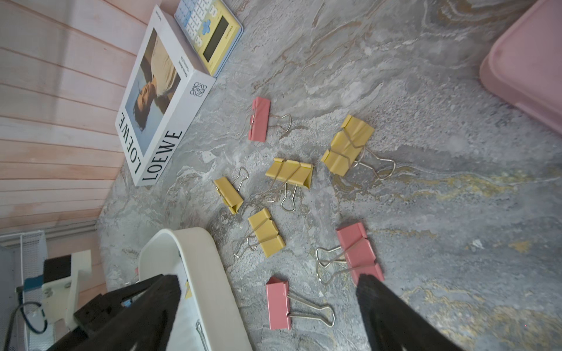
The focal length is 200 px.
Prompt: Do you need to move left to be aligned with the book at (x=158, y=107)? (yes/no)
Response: yes

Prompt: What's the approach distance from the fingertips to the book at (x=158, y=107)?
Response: Approx. 0.295m.

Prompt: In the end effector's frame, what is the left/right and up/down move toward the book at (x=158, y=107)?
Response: You'd move 0.199m left and 0.030m up.

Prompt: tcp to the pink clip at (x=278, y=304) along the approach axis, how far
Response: Around 0.085m forward.

